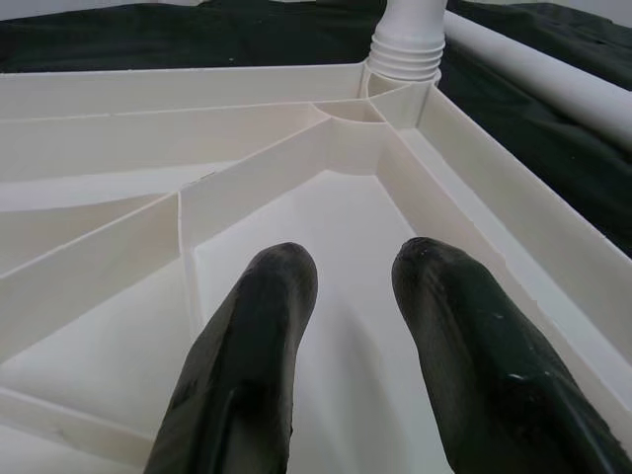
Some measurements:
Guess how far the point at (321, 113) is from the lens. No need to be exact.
Seen from the camera, the point at (321, 113) lies at a depth of 8 in.
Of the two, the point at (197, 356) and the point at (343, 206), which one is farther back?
Comparing the point at (343, 206) and the point at (197, 356), the more distant object is the point at (343, 206).
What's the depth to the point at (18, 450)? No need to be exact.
The image puts the point at (18, 450) at a depth of 4 in.
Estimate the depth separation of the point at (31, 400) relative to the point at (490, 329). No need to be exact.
The camera's distance to the point at (31, 400) is greater than its distance to the point at (490, 329) by 2 in.
